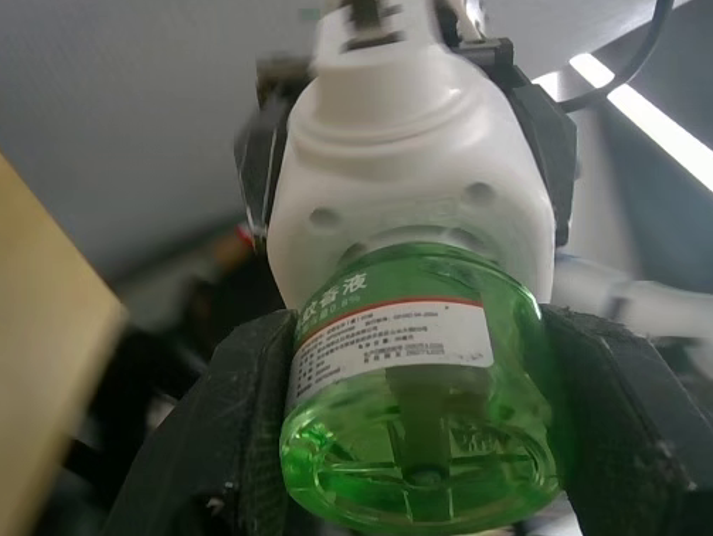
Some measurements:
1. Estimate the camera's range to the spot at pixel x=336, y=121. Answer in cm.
9.8 centimetres.
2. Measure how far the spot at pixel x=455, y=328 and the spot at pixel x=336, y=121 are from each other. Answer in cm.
4.5 centimetres.
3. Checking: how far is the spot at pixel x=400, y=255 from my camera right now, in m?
0.090 metres.
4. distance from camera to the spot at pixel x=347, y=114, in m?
0.097 metres.
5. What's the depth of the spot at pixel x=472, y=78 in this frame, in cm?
10.2 centimetres.
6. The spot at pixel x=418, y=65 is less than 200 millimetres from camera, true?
Yep.
